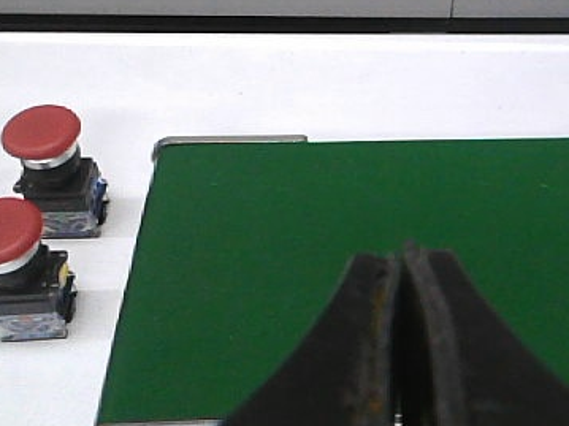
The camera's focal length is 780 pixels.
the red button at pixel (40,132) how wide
The red button at pixel (40,132): about 1.4 inches.

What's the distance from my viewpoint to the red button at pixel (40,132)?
15.7 inches from the camera.

